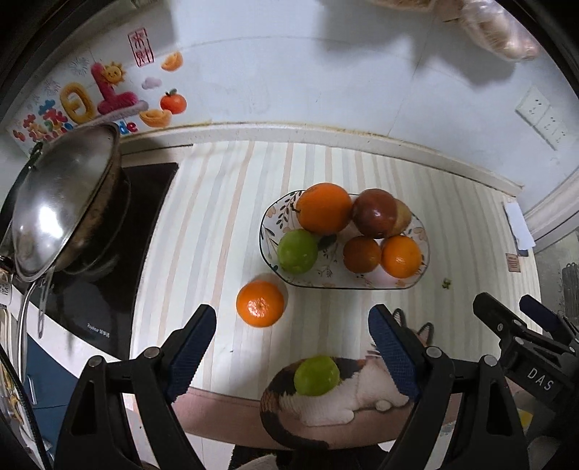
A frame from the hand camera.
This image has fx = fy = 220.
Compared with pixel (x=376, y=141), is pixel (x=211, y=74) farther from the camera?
No
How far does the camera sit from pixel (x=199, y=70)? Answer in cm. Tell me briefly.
27.6 cm.
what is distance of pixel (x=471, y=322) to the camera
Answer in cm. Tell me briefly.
Approximately 30.1 cm.
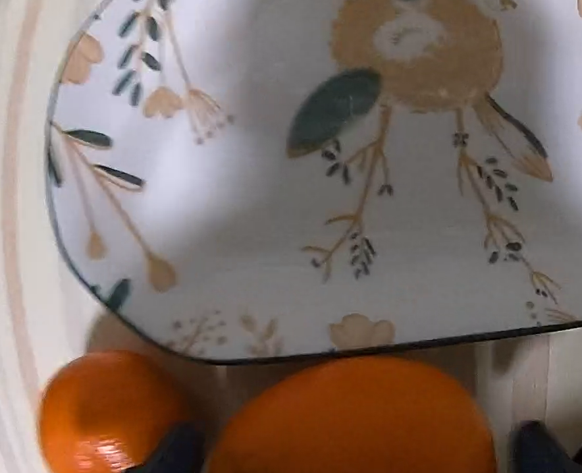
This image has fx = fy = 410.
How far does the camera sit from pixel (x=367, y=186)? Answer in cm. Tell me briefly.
13.1 cm.
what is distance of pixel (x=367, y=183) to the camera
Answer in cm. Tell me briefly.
Approximately 13.1 cm.
